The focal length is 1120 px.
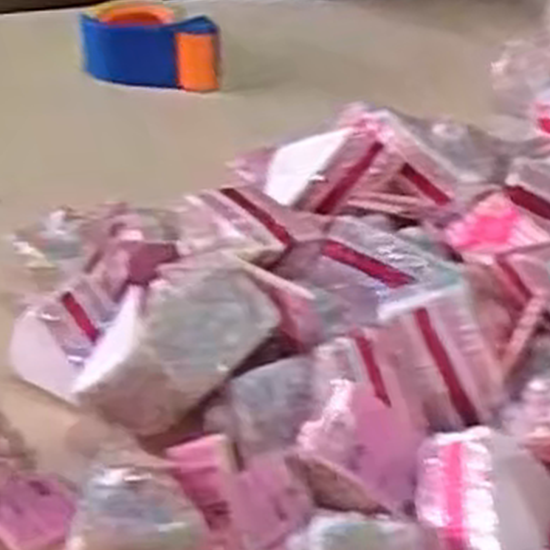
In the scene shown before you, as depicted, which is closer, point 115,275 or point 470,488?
point 470,488

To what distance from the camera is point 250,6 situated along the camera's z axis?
51.68 inches

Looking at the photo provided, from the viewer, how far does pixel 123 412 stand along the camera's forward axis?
27.17 inches

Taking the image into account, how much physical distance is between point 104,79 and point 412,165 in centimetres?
47.9

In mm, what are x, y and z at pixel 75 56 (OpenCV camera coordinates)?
(-208, -227, 1161)

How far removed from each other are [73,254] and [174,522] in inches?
10.42

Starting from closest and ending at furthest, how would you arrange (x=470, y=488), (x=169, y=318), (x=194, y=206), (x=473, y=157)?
(x=470, y=488)
(x=169, y=318)
(x=194, y=206)
(x=473, y=157)

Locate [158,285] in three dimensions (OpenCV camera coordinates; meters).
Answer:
(-0.070, 0.006, 0.682)

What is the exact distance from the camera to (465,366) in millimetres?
641

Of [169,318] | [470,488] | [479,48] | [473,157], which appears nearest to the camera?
[470,488]

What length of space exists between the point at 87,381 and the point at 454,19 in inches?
28.67

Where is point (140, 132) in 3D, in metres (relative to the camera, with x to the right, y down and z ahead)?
(-0.140, -0.148, 1.165)

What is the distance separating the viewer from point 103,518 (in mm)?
596

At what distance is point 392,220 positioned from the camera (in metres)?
0.76

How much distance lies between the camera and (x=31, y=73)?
118.7cm

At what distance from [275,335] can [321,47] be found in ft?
2.05

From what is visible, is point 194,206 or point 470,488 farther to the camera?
point 194,206

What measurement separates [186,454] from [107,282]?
0.622ft

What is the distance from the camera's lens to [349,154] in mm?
773

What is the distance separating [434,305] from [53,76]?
0.68m

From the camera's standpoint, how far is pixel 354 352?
652 millimetres

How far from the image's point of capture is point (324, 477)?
0.65 m
